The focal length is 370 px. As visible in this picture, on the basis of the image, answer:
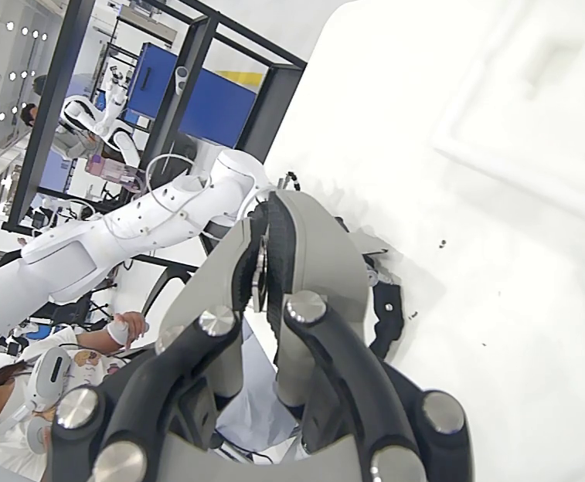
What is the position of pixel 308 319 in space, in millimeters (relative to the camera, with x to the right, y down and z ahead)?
(3, 17, 84)

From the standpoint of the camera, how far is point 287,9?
2257 mm

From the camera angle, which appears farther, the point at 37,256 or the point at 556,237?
the point at 37,256

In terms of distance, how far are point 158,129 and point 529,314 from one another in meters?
1.193

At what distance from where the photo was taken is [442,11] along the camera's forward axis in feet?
1.497

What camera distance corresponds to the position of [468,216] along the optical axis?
379 mm

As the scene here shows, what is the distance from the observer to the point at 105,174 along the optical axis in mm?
1082

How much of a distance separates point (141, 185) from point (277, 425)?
826 millimetres

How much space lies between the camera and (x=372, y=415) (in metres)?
0.069

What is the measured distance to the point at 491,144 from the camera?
333mm

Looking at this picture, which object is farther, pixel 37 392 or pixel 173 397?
pixel 37 392

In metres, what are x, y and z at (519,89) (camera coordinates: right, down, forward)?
(0.206, -0.137, 0.326)

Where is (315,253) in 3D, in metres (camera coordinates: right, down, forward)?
(0.006, 0.003, 0.100)

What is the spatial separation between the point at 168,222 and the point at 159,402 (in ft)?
1.642

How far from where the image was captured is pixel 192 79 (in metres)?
0.943

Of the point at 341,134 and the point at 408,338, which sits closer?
the point at 408,338

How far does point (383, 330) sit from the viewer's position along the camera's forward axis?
408 millimetres

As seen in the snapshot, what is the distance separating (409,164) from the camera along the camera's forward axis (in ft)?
1.505

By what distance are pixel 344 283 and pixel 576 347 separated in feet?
0.918

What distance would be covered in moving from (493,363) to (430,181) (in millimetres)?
201

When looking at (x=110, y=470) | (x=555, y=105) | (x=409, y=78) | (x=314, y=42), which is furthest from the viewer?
(x=314, y=42)

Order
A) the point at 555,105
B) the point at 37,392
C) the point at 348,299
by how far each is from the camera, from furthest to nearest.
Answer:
the point at 37,392 → the point at 555,105 → the point at 348,299

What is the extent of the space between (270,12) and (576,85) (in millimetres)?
2684
